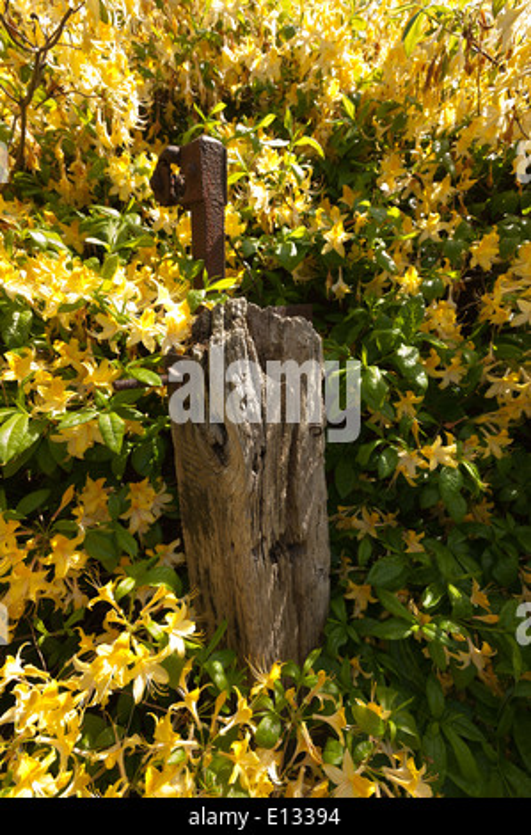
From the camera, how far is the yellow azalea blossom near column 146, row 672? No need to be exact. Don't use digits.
fifty-six centimetres
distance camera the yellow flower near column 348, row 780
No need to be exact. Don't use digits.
fifty-eight centimetres
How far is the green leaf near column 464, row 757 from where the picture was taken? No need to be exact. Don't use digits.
sixty-nine centimetres
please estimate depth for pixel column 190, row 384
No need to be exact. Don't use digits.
sixty-two centimetres
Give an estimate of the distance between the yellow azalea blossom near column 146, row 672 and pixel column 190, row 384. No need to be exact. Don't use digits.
twenty-six centimetres
